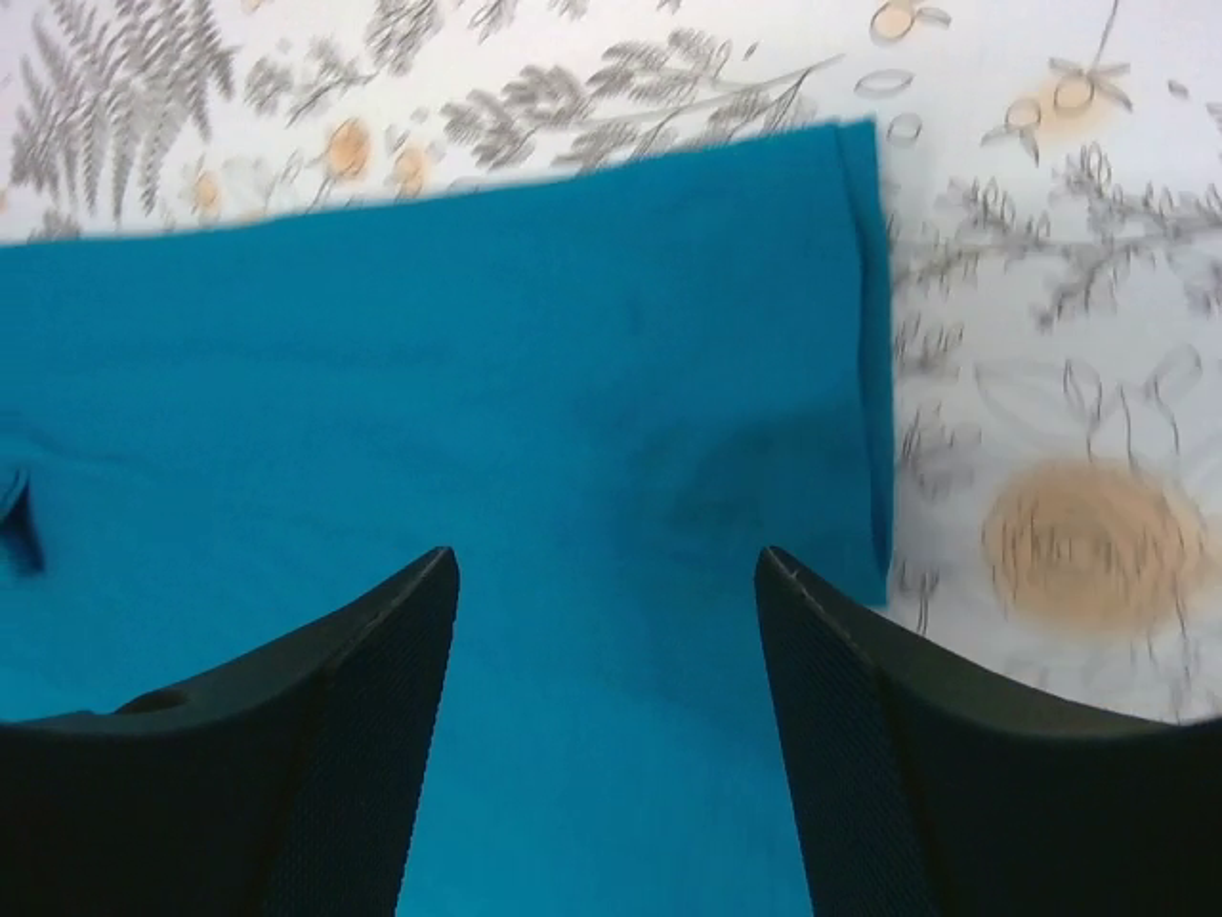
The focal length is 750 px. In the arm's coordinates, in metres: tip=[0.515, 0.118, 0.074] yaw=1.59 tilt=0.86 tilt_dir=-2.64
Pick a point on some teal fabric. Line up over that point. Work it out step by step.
Teal fabric: pixel (608, 383)
Going straight down, the gripper lands at: (706, 515)
Error right in the picture ~ -0.028 m
Error up in the picture ~ 0.035 m
Picture right, in the arm's axes = (cos(yaw), sin(yaw)) = (cos(1.59), sin(1.59)) = (-0.019, 1.000)
Picture up, in the arm's axes = (-sin(yaw), cos(yaw)) = (-1.000, -0.019)
Move = error right * picture right + error up * picture up = -0.028 * (-0.019, 1.000) + 0.035 * (-1.000, -0.019) = (-0.034, -0.029) m
New position = tip + move = (0.515, 0.118) + (-0.034, -0.029) = (0.481, 0.089) m
Length of the move = sqrt((-0.034)**2 + (-0.029)**2) = 0.045 m
Already lined up (within 0.02 m)? 0.045 >= 0.02, so no
